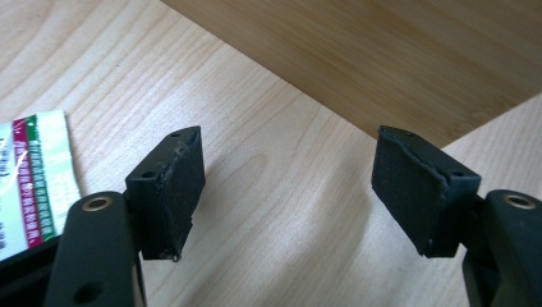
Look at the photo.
The box wall at pixel (x=384, y=58) lies at roughly 8.4 cm from the camera.
The distance from the camera to pixel (x=425, y=204) is 6.7 cm.
The distance from the camera to pixel (x=326, y=284) comes out to 9.5 cm.
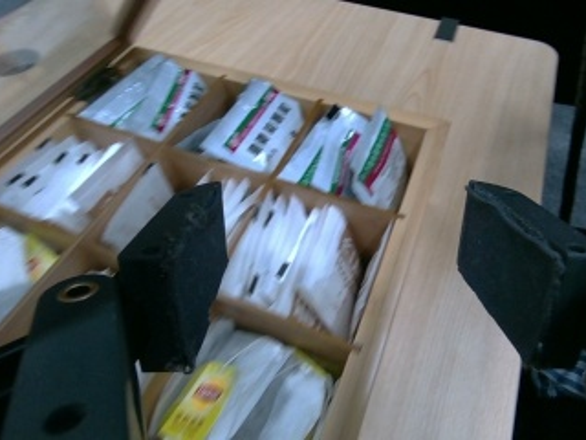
The box wall at pixel (x=405, y=239) lies at roughly 18.4 cm from the camera.
The distance from the camera to pixel (x=74, y=114) is 24.8 cm.
The distance from the camera to pixel (x=542, y=110) comes out to 34.4 cm.
